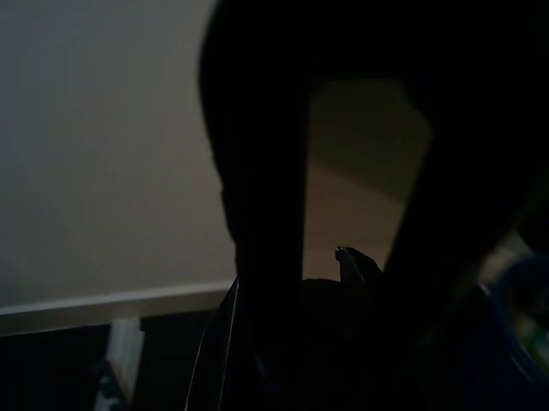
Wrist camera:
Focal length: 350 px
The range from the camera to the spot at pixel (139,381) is 74 cm.
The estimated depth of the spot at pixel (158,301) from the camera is 80 cm.
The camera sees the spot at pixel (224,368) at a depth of 6 cm.
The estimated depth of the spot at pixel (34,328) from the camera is 81 cm.
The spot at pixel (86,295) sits 78 cm from the camera.
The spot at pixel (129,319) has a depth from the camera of 82 cm.
